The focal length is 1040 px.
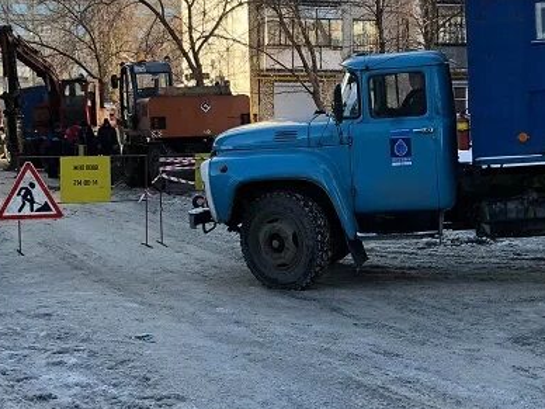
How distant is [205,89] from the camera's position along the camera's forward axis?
2848 cm

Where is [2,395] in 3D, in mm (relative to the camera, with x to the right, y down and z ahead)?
(-1733, 1228, 6752)

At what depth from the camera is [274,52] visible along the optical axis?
48.8 meters

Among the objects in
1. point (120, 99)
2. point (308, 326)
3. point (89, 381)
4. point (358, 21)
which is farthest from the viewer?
point (358, 21)

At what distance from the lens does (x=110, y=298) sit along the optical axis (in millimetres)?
10824

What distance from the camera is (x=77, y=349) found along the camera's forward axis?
820cm

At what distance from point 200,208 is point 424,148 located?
283 centimetres

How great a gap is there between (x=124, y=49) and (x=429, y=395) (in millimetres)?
53638

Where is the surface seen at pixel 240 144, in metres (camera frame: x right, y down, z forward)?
(-0.35, -0.67, 11.69)

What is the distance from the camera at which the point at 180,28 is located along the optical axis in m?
50.4

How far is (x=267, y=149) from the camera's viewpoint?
11534 mm

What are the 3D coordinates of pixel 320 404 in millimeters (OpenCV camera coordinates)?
(308, 1265, 6571)

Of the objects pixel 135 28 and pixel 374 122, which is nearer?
pixel 374 122

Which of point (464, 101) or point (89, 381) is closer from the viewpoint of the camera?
point (89, 381)

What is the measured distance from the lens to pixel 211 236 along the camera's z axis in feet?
56.7

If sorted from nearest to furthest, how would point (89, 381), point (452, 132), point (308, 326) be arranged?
point (89, 381) < point (308, 326) < point (452, 132)

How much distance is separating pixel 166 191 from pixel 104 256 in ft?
38.6

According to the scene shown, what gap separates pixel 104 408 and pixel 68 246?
9.73 m

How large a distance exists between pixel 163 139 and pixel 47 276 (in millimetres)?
15451

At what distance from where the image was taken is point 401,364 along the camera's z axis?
763 cm

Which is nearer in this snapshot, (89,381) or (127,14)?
(89,381)

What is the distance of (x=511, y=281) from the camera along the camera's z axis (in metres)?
11.4

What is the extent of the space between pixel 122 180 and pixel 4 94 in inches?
288
